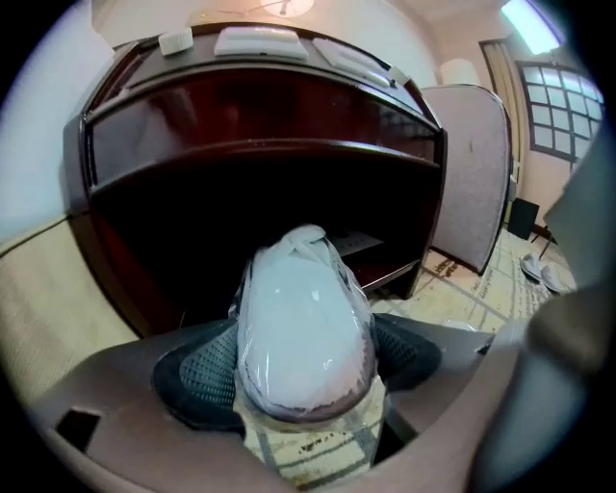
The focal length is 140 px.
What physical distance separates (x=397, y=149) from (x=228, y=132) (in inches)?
6.95

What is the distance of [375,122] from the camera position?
0.381 ft

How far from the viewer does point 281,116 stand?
0.289 feet

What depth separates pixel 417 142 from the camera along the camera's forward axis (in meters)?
0.146

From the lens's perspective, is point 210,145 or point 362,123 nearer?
point 210,145

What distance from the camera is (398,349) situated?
0.051 m

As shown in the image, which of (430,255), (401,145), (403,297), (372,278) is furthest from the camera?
(430,255)

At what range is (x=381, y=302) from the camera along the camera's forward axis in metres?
0.306

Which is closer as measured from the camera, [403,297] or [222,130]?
[222,130]

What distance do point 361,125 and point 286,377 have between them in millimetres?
199

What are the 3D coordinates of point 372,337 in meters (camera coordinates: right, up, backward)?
(0.040, -0.055, -0.071)

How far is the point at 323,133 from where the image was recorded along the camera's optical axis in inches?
4.07

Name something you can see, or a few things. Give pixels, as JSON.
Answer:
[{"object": "wrapped slipper", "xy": [302, 314]}]

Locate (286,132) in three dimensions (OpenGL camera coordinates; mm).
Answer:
(-13, 84, -94)

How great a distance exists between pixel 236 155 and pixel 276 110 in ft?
0.150

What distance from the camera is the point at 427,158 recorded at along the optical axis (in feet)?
0.535

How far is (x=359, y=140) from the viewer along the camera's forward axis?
0.116 m
